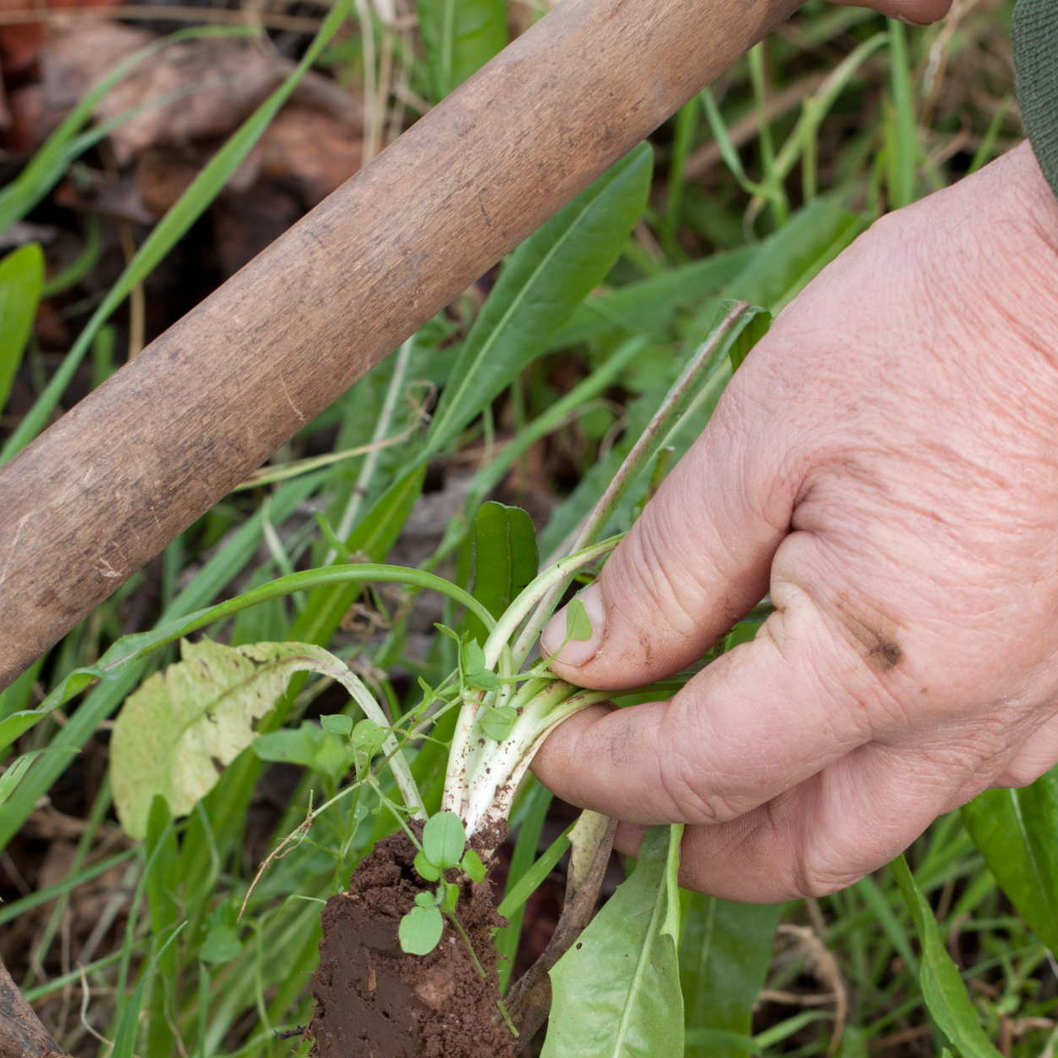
What is the longest dimension of the plant stem at [637, 460]? (Unit: cm) Leave out the unit.
9.1
